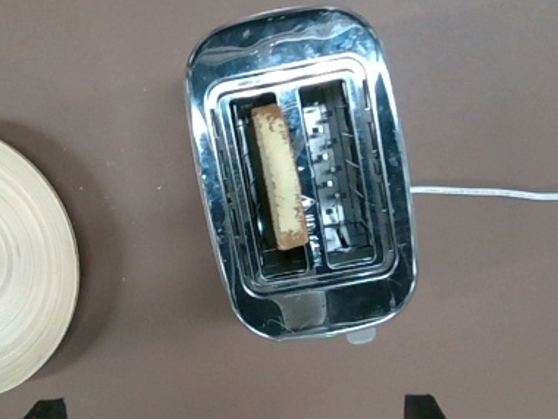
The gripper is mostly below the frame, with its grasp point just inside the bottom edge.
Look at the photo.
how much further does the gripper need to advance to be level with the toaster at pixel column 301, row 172 11.0 in
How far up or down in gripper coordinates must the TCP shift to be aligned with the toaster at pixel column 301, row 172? up by 1.9 in
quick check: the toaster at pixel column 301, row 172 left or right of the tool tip right
